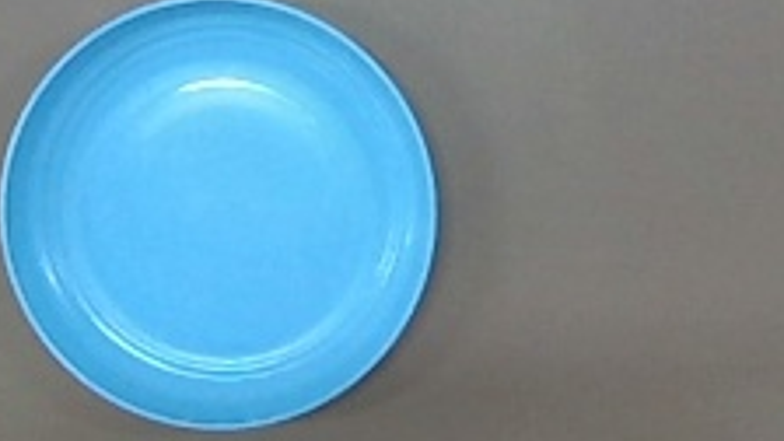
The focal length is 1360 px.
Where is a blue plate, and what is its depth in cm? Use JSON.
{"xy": [215, 173], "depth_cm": 63.0}
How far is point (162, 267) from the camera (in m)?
0.631
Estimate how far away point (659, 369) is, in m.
0.638
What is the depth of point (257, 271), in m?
0.630
